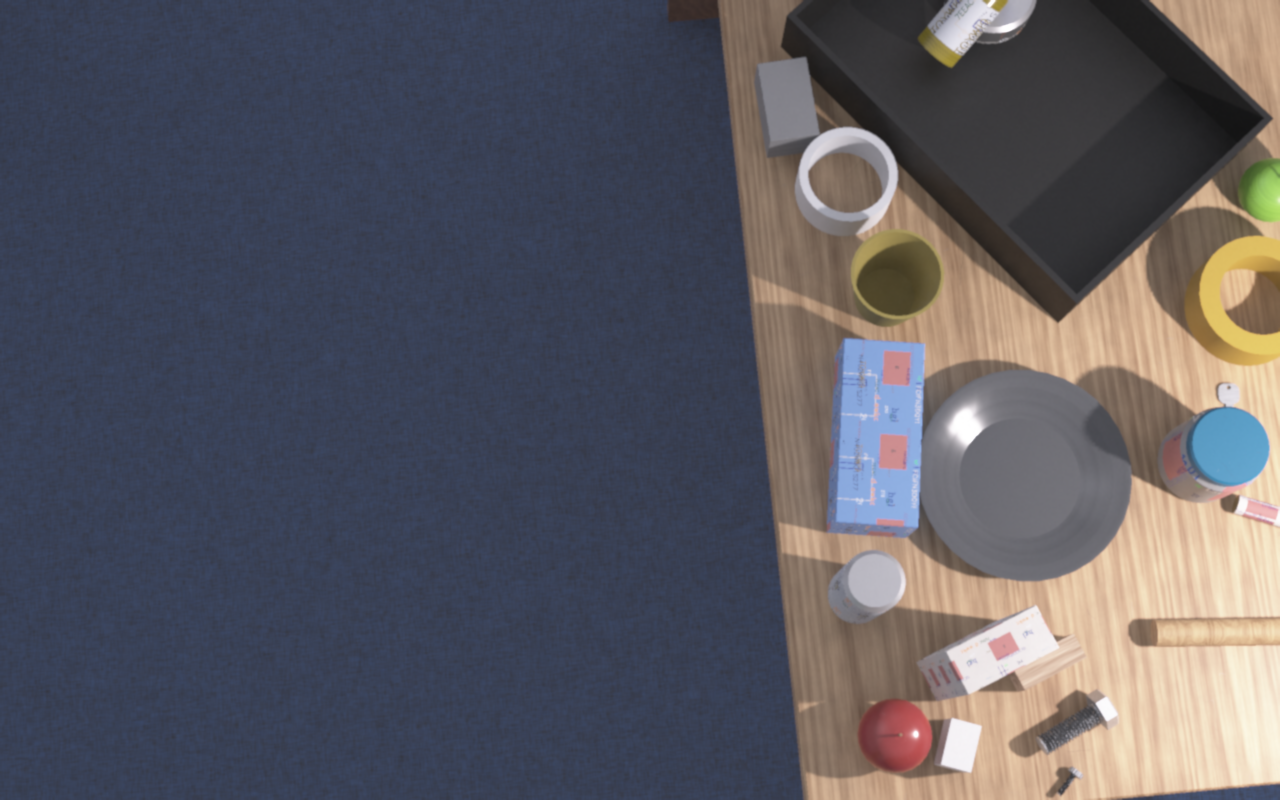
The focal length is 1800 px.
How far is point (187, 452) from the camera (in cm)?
245.9
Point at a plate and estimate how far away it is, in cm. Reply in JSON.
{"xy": [1024, 475], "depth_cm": 166.9}
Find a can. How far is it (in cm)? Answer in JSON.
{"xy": [866, 587], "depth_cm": 151.9}
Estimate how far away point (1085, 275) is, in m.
1.708
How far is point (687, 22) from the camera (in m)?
2.584
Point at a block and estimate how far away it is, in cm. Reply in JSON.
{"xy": [957, 745], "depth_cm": 158.4}
